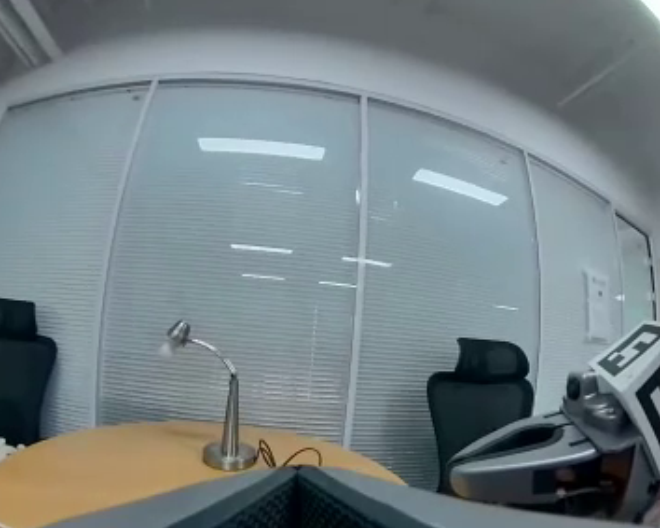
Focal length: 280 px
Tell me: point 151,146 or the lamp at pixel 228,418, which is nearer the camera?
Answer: The lamp at pixel 228,418.
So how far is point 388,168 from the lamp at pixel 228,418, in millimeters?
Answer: Around 1290 millimeters.
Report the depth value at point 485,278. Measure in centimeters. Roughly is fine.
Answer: Around 137 centimeters.
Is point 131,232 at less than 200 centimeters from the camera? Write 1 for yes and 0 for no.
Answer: 1
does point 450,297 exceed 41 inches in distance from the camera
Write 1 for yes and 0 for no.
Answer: 1
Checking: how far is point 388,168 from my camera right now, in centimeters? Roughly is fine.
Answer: Around 140 centimeters.
